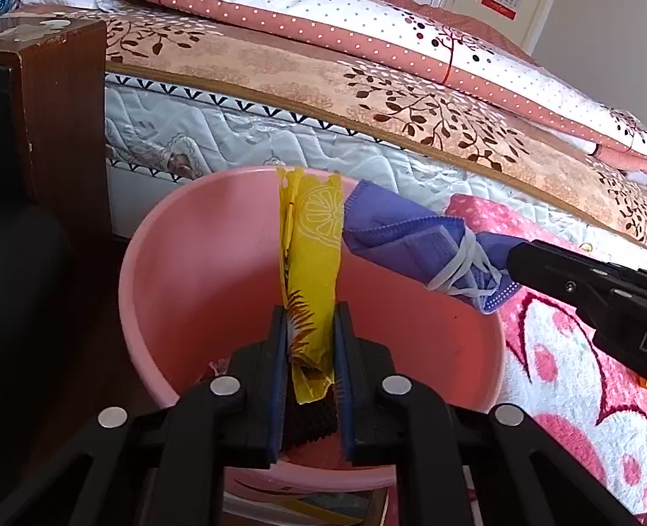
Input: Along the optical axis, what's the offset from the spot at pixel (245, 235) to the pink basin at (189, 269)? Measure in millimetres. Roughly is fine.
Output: -41
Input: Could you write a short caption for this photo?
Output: A robot works over a plastic tub beside a bed, with small items of rubbish in its grippers.
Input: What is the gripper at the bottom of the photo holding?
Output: A crumpled yellow wrapper
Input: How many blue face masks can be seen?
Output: There is one blue face mask.
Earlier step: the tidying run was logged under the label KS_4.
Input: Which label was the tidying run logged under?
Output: KS_4
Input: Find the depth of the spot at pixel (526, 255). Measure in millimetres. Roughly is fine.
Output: 151
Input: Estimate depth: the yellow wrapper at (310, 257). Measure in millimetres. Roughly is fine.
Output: 129
